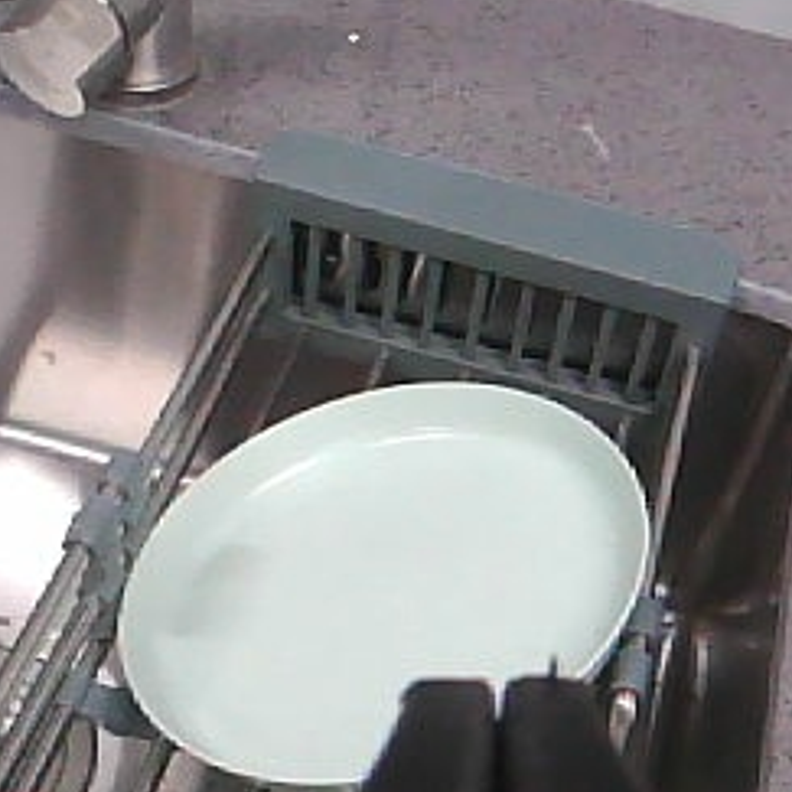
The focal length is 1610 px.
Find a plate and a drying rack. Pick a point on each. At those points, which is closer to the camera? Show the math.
Plate: pixel (409, 532), depth ≈ 57.7 cm
Drying rack: pixel (392, 265), depth ≈ 63.9 cm
Depths: 57.7 < 63.9
Closer: plate
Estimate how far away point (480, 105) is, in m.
0.676
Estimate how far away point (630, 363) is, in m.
0.650
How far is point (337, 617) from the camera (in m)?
0.555
